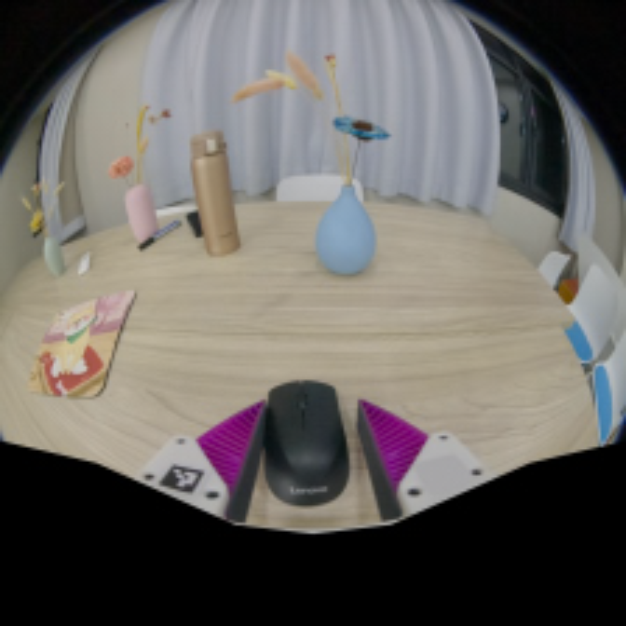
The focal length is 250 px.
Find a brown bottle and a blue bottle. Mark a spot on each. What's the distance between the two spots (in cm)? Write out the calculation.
Brown bottle: pixel (210, 160), depth ≈ 29.0 cm
Blue bottle: pixel (347, 236), depth ≈ 29.8 cm
Difference across the image ≈ 23.6 cm
Depth difference = 29.8 − 29.0 = 0.8 cm
Distance = √(difference across the image² + depth difference²) = √(23.6² + 0.8²) = 23.6 cm
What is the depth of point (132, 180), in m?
0.86
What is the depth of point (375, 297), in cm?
31.6
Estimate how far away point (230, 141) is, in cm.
80.6
